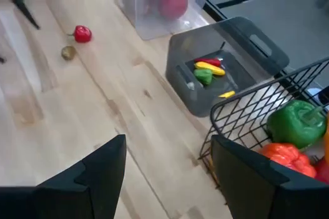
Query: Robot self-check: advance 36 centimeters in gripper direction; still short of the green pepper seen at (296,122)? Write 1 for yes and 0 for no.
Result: 0
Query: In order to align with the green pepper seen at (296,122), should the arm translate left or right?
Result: right
